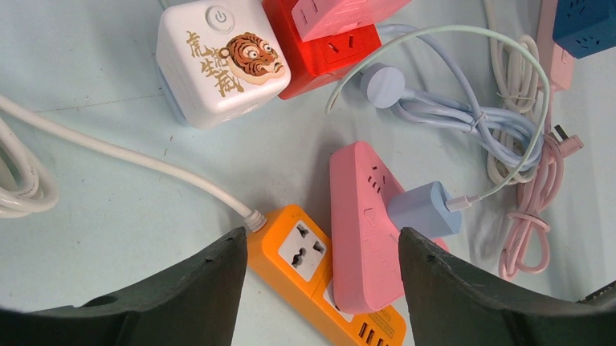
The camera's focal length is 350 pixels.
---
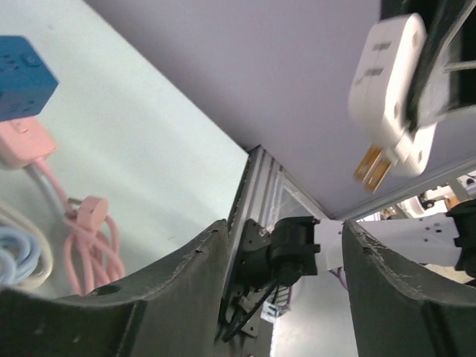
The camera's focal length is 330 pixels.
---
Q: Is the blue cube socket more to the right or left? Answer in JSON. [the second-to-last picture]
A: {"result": "right"}
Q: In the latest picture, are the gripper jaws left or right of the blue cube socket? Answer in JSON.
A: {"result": "right"}
